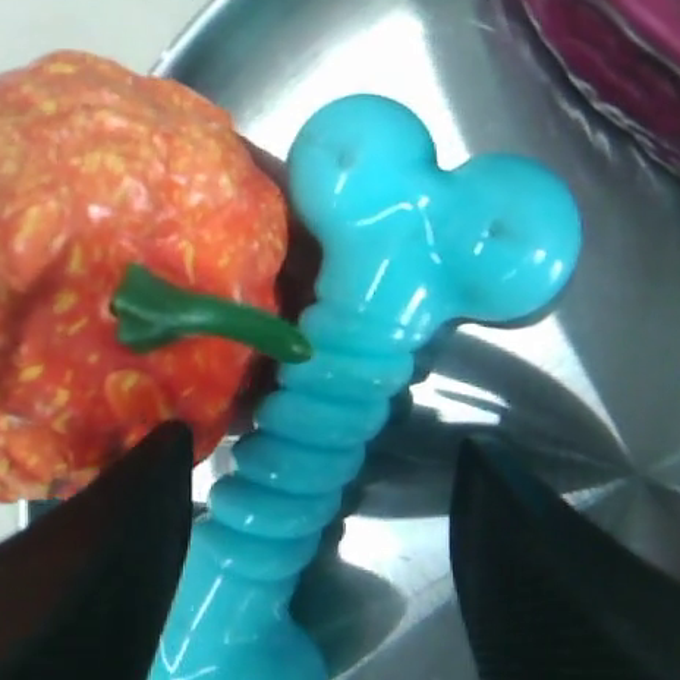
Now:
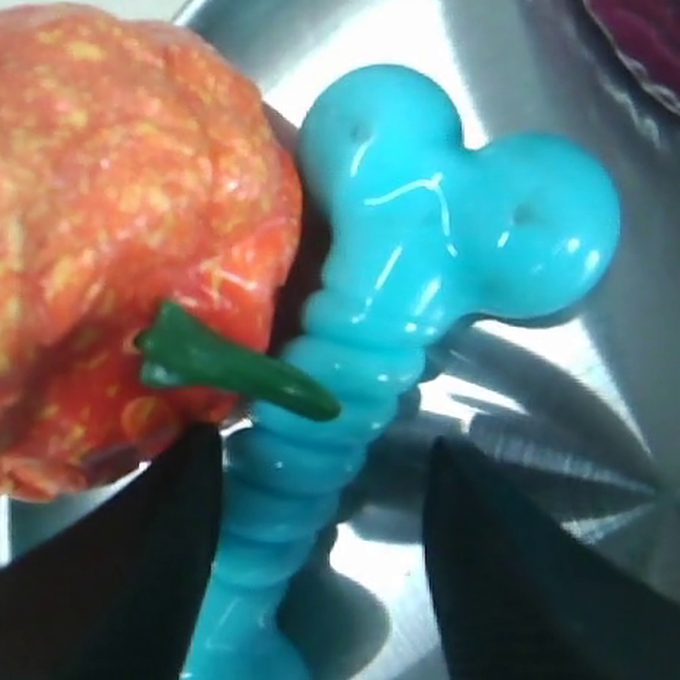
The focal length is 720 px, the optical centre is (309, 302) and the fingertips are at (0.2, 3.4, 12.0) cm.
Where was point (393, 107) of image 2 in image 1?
[374, 134]
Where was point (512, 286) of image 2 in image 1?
[489, 291]
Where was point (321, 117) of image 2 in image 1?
[307, 146]
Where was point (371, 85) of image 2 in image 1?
[352, 115]
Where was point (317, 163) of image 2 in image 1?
[305, 189]
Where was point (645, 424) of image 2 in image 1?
[613, 410]
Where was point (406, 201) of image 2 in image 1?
[391, 221]
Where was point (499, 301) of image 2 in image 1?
[478, 305]
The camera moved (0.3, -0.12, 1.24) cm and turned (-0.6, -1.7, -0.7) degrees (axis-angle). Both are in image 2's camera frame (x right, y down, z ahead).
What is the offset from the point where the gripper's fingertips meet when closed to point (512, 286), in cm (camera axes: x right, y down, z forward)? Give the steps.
Match in image 1: (489, 291)
Lens distortion: small
Corrected for the turn = (489, 291) rotated by (0.6, 1.7, 0.7) degrees = (512, 286)
Shift in x = 512 − 512 = 0 px, too small to triangulate
Estimated depth ≈ 11.2 cm
Right of the camera = (x − centre x) × depth ÷ focal length = (512 − 309) × 11.2 ÷ 720 = 3.2 cm
Down from the camera = (y − centre y) × depth ÷ focal length = (286 − 302) × 11.2 ÷ 720 = -0.2 cm
Offset = (right, down, depth) − fingertips = (3.2, -0.2, 11.2) − (0.2, 3.4, 12.0) = (3.0, -3.6, -0.8) cm
Between the fingers? no
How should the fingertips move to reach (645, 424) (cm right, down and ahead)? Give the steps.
Match in image 1: (613, 410)
Lens distortion: small
Corrected for the turn = (613, 410) rotated by (0.6, 1.7, 0.7) degrees = (637, 408)
Shift in y = 408 − 424 = -16 px
Pixels from centre = 408 − 302 = 106 px
Depth = (focal length × move down − pixels from centre × move ahead) ÷ shift = (720 × (-0.12) − 106 × 1.24) ÷ (-16) = (-86.4 − 131.44) ÷ (-16) = -217.84 ÷ (-16) = 13.6 cm
Right of the camera = (x − centre x) × depth ÷ focal length = (645 − 309) × 13.6 ÷ 720 = 6.3 cm
Down from the camera = (y − centre y) × depth ÷ focal length = (424 − 302) × 13.6 ÷ 720 = 2.3 cm
Offset = (right, down, depth) − fingertips = (6.3, 2.3, 13.6) − (0.2, 3.4, 12.0) = (6.1, -1.1, 1.6) cm
Between the fingers? no
